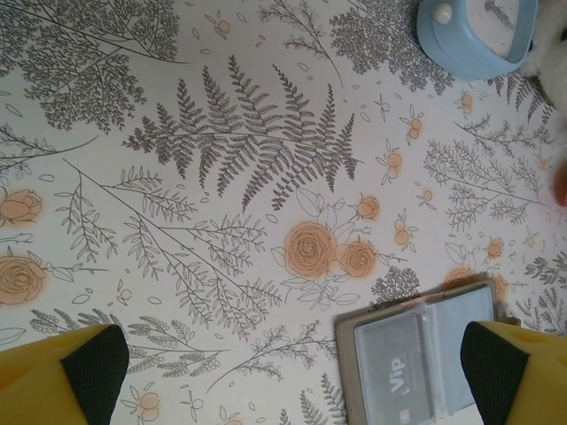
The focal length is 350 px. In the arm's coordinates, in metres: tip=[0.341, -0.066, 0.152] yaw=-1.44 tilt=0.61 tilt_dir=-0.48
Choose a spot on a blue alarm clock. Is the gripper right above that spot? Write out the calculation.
Blue alarm clock: pixel (478, 35)
Where the gripper would land: (211, 274)
Error right in the image ≈ 0.192 m
Error up in the image ≈ 0.171 m
Image right, in the arm's axes = (cos(yaw), sin(yaw)) = (cos(-1.44), sin(-1.44)) = (0.130, -0.991)
Image up, in the arm's axes = (-sin(yaw), cos(yaw)) = (0.991, 0.130)
Move = error right × image right + error up × image up = 0.192 × (0.130, -0.991) + 0.171 × (0.991, 0.130) = (0.194, -0.168) m
Goal = tip + move = (0.341, -0.066) + (0.194, -0.168) = (0.535, -0.234) m
Length of the move = √(0.194² + (-0.168)²) = 0.257 m
Lined up (within 0.02 m)? 0.257 ≥ 0.02, so no
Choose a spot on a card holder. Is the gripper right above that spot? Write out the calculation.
Card holder: pixel (347, 343)
Where the gripper would land: (211, 274)
Error right in the image ≈ 0.096 m
Error up in the image ≈ -0.056 m
Image right, in the arm's axes = (cos(yaw), sin(yaw)) = (cos(-1.44), sin(-1.44)) = (0.130, -0.991)
Image up, in the arm's axes = (-sin(yaw), cos(yaw)) = (0.991, 0.130)
Move = error right × image right + error up × image up = 0.096 × (0.130, -0.991) + (-0.056) × (0.991, 0.130) = (-0.043, -0.102) m
Goal = tip + move = (0.341, -0.066) + (-0.043, -0.102) = (0.298, -0.168) m
Length of the move = √((-0.043)² + (-0.102)²) = 0.111 m
Lined up (within 0.02 m)? 0.111 ≥ 0.02, so no
